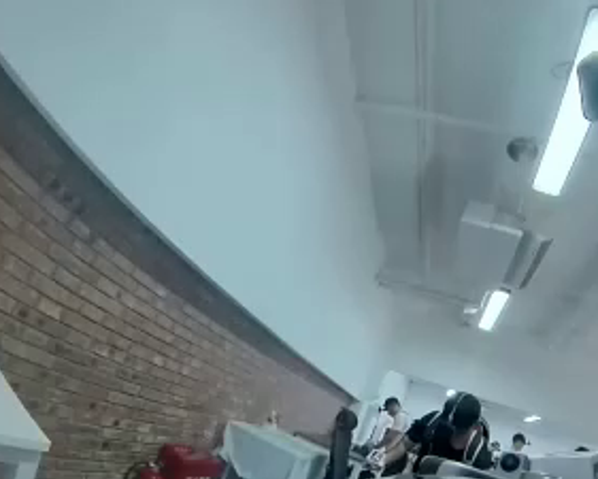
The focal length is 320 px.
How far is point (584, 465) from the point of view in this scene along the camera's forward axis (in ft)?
0.420

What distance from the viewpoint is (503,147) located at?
210.1 cm

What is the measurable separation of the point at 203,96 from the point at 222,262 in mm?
770

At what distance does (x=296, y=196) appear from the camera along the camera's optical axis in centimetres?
216.0

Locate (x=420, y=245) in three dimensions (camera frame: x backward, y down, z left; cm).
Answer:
(-350.4, 3.9, -135.2)

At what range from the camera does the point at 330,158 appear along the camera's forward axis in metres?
2.400

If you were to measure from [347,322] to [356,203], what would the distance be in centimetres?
131.7

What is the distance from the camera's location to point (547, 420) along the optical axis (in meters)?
3.182

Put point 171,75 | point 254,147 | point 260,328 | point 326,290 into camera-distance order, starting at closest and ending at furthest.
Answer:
1. point 171,75
2. point 254,147
3. point 260,328
4. point 326,290

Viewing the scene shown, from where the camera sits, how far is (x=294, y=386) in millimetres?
2889

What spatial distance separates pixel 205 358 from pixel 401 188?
222.4 centimetres

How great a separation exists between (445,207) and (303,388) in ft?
7.512

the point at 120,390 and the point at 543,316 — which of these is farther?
the point at 543,316

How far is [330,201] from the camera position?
8.339ft

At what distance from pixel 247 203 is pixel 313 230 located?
75.7 centimetres

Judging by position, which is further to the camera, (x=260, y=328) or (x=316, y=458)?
(x=260, y=328)

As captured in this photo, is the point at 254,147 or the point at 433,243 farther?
the point at 433,243

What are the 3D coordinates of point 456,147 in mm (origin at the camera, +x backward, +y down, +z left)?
(-2349, -772, -1179)

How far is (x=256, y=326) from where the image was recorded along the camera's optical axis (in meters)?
2.266

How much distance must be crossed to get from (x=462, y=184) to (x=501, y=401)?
3.392 meters

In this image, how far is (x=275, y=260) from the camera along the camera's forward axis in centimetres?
210.2

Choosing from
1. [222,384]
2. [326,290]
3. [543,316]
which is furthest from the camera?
[543,316]

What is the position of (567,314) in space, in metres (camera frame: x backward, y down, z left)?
(-3.048, 0.824, -3.345)
